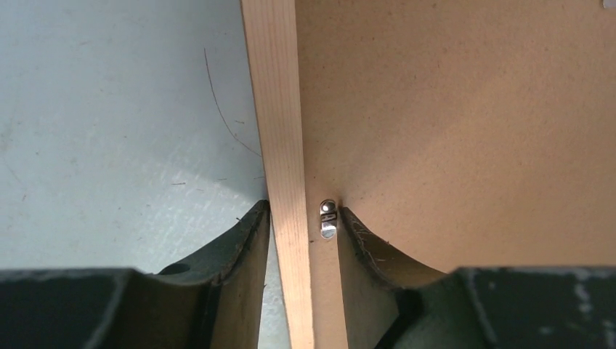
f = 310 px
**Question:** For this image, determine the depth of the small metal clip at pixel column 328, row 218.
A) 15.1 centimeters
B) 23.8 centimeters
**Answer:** A) 15.1 centimeters

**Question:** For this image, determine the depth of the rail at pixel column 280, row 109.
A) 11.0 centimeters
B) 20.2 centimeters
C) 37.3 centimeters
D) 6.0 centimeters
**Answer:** A) 11.0 centimeters

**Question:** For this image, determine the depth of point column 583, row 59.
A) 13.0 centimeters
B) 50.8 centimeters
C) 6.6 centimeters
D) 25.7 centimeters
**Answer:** A) 13.0 centimeters

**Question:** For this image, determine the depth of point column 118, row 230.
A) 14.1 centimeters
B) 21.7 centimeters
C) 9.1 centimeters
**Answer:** A) 14.1 centimeters

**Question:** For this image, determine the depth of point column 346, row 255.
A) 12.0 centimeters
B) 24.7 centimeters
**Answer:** A) 12.0 centimeters

